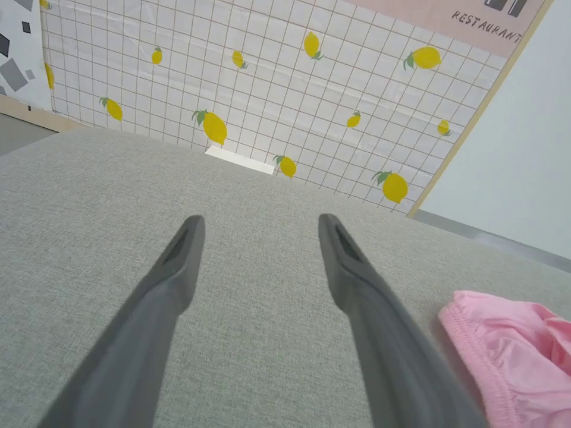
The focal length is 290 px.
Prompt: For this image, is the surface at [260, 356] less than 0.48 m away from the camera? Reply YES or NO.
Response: YES

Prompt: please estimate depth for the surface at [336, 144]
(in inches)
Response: 34.8 in

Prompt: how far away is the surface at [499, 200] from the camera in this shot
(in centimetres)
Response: 112.1 cm

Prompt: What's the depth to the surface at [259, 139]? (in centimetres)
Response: 89.6 cm

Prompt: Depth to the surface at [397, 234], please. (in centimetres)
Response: 38.8 cm

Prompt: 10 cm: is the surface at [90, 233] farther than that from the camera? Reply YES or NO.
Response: YES

